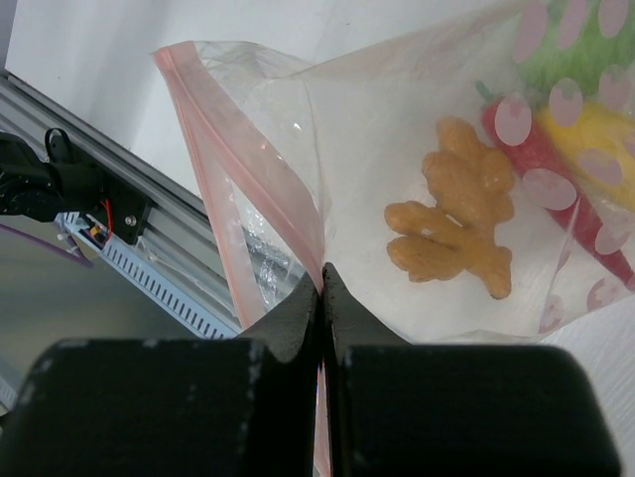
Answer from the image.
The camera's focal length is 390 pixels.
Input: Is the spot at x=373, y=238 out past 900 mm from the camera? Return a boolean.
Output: False
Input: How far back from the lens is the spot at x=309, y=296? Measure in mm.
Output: 115
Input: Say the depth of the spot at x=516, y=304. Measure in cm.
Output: 35.6
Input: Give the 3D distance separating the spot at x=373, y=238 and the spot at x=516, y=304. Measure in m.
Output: 0.155
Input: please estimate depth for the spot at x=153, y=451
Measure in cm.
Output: 2.7
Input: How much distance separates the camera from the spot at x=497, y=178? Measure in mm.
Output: 317
